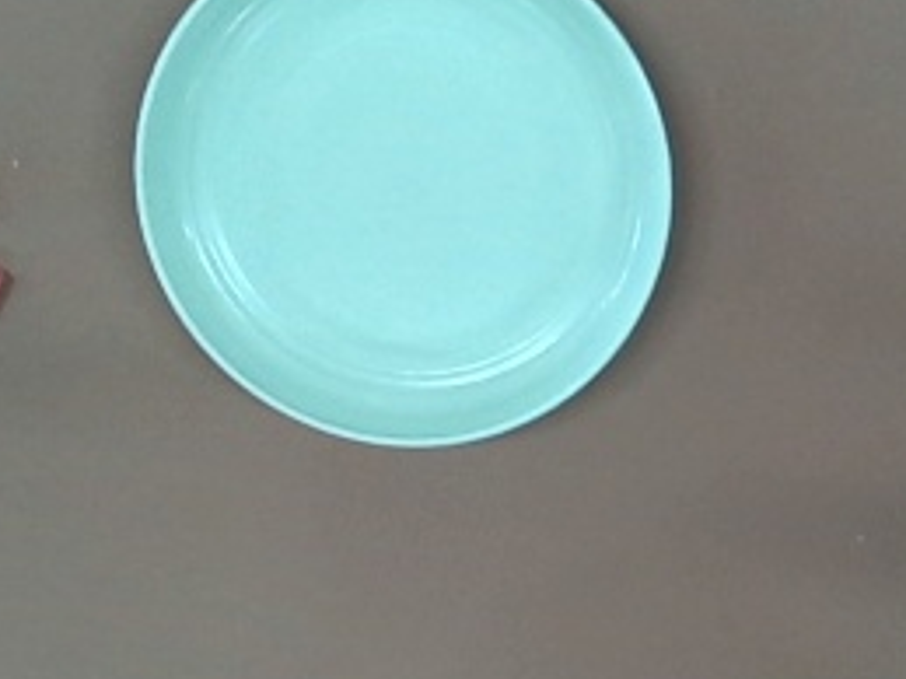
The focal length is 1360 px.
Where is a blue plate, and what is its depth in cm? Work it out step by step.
Position in the image: (400, 166)
Edge pixels: (138, 182), (669, 182)
Size in pixels = 669 - 138 = 531 px
Real size ≈ 19.8 cm
Distance from the camera = focal length · real size / size in pixels = 1360 · 19.8 / 531 = 50.7 cm
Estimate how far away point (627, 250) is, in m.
0.516
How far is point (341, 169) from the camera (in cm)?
51.9
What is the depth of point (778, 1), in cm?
49.4
